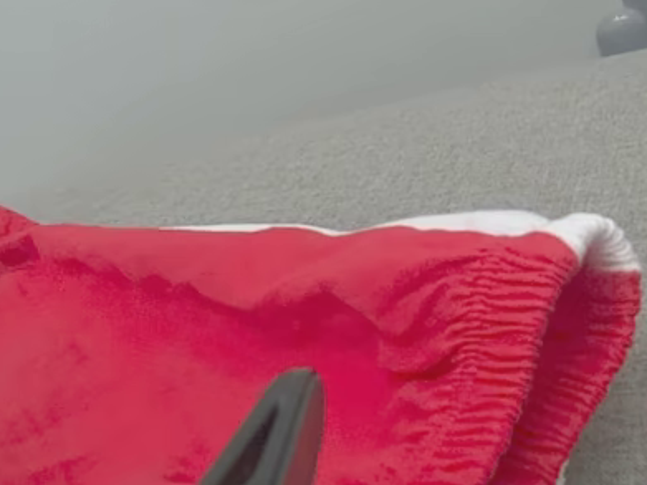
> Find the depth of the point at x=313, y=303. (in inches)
about 7.2 in
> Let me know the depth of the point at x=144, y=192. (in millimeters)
about 411 mm
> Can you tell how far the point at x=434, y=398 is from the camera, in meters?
about 0.144 m
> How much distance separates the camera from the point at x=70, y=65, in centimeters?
about 78.2 cm
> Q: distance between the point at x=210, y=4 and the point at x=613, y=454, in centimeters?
about 58.7 cm
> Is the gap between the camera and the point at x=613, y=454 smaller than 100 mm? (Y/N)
N
